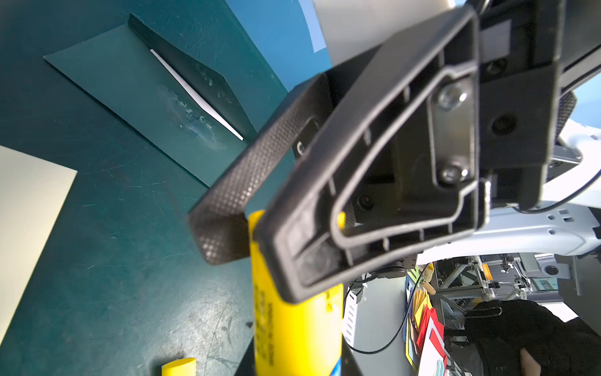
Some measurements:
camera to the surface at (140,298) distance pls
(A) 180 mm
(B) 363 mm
(A) 180 mm

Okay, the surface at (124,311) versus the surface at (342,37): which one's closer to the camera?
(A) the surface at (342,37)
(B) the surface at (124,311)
(A) the surface at (342,37)

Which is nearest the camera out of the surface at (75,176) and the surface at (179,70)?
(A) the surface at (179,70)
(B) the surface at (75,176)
(B) the surface at (75,176)

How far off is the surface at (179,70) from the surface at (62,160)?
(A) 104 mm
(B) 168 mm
(B) 168 mm

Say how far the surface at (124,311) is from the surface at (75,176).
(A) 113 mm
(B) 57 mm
(A) 113 mm

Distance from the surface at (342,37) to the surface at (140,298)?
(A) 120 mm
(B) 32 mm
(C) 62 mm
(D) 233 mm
(D) 233 mm

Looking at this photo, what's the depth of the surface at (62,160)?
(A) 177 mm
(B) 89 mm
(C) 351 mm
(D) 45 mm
(A) 177 mm

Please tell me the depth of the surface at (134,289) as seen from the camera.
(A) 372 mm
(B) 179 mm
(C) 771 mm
(B) 179 mm

